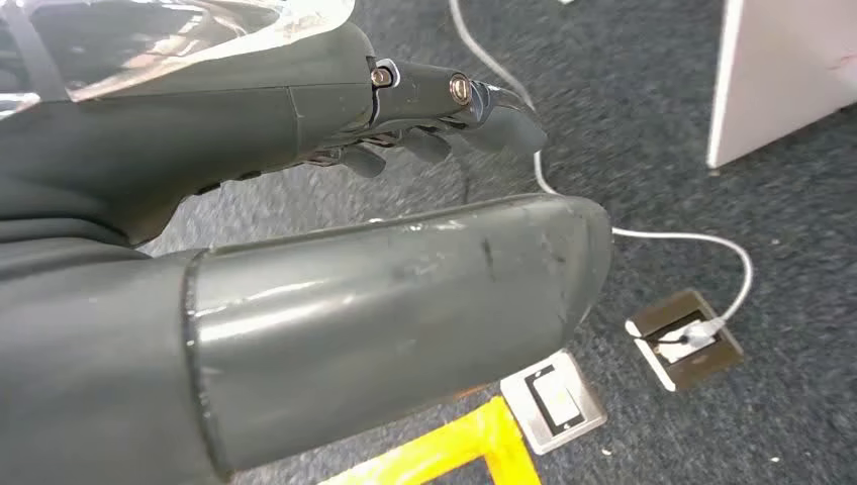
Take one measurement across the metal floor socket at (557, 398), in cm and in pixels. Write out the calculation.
Physical span ≈ 11.6 cm
Edges: (516, 421), (585, 384)
Span in the image = √((585 − 516)² + (421 − 384)²) = 78 px
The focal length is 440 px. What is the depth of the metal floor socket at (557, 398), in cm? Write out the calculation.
Depth = focal length × physical span ÷ span in the image = 440 × 11.6 ÷ 78 = 65.4 cm
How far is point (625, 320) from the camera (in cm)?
66.6
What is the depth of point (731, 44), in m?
0.46
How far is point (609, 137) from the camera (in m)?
0.79
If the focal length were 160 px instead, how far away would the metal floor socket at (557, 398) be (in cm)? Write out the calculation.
Depth = focal length × physical span ÷ span in the image = 160 × 11.6 ÷ 78 = 23.8 cm
